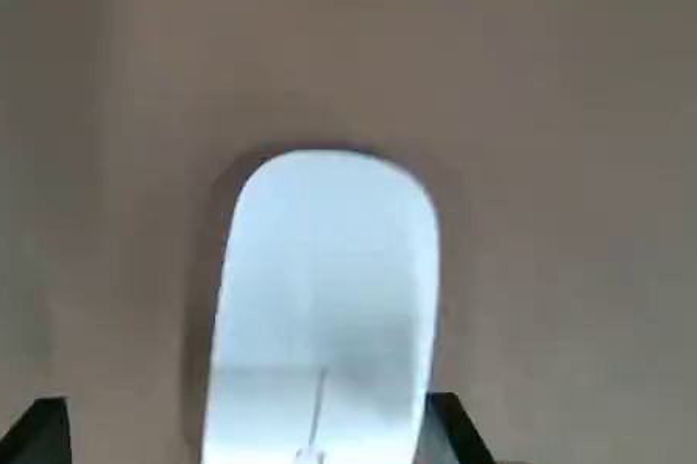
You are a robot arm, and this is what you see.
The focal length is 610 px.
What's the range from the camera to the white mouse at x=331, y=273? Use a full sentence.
The distance between the camera and the white mouse comes out to 16.5 cm.
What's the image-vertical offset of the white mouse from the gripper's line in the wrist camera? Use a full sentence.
To line the gripper up with the white mouse in its own frame, it must move 3.1 cm up.
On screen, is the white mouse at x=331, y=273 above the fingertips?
Yes.
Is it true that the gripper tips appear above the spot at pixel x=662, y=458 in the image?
Yes.
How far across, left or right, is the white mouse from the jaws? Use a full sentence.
The left-right offset of the white mouse with respect to the end effector is 2.1 cm to the right.
